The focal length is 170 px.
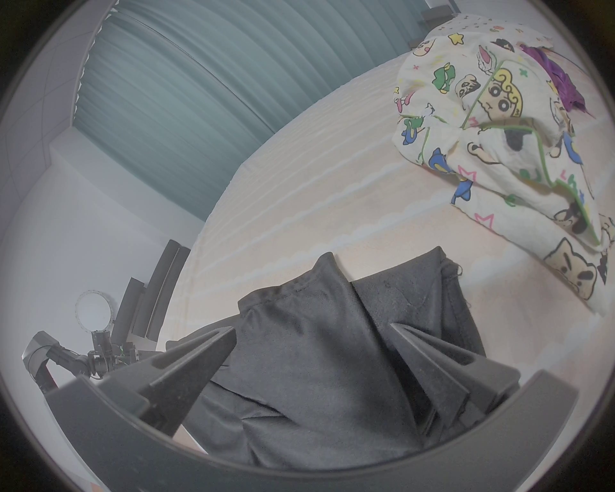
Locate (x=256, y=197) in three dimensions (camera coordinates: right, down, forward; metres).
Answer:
(-0.143, -0.135, 0.443)

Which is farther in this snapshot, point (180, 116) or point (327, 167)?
point (180, 116)

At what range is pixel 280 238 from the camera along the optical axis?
25.5 centimetres

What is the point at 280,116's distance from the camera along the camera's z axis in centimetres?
115.2

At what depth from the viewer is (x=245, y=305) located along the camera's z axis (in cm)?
20.9

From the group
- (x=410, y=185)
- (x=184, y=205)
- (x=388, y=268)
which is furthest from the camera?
(x=184, y=205)

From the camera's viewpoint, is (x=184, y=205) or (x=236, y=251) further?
(x=184, y=205)

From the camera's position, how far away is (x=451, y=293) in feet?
0.270

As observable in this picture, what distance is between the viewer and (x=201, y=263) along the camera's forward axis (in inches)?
19.46

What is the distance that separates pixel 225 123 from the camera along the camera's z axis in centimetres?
118.3

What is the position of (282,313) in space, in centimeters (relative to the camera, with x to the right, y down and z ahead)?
(-2.7, 7.1, 16.9)

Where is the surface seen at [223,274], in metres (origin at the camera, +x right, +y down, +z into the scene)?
(-0.179, 0.060, 0.330)

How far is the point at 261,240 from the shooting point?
29.2 centimetres

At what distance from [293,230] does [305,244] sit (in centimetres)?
4.3

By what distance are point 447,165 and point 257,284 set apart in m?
0.260

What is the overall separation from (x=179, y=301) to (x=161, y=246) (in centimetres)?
186.0

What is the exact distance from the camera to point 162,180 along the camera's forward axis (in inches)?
63.81

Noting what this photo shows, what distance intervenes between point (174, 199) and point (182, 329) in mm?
2349

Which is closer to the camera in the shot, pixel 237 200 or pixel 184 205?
pixel 237 200

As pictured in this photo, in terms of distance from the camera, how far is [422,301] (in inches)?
3.64

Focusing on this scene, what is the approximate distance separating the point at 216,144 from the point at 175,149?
529 millimetres

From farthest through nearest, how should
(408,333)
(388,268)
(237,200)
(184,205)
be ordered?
1. (184,205)
2. (237,200)
3. (388,268)
4. (408,333)

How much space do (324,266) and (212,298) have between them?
0.277 meters
